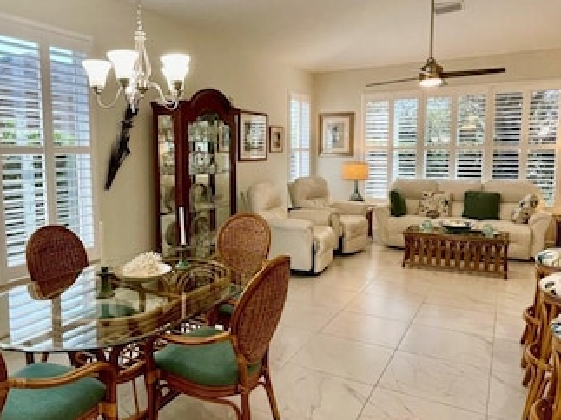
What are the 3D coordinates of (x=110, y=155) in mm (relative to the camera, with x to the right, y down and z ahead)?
(-1424, -456, 3551)

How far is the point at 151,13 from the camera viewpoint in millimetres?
3902

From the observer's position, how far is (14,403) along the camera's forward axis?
1621 mm

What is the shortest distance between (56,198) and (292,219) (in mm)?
2760

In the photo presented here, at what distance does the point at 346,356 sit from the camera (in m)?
3.13

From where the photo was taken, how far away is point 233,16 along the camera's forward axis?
14.3ft

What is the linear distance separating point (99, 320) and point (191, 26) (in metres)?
3.47

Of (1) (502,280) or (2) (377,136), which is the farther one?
(2) (377,136)

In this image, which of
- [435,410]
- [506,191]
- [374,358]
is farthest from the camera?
[506,191]

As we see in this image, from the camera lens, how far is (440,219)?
5.86 meters

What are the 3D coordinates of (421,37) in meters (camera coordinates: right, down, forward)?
(1.70, -2.16, 5.80)

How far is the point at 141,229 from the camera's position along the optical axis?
3.95 meters

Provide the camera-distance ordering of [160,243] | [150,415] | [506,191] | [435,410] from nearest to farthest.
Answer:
[150,415], [435,410], [160,243], [506,191]

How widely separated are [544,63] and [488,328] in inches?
168

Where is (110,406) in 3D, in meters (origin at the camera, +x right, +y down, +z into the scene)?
(-0.71, 0.81, 1.80)

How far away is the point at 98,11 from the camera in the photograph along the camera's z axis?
3356 millimetres

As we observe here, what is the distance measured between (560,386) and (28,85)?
3358mm

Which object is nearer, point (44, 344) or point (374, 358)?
point (44, 344)

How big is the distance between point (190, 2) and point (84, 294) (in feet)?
9.25

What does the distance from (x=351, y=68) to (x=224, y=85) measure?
9.32 feet

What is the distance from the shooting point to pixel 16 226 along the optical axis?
2873mm

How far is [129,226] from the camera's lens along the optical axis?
3.81 meters

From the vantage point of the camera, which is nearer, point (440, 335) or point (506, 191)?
point (440, 335)
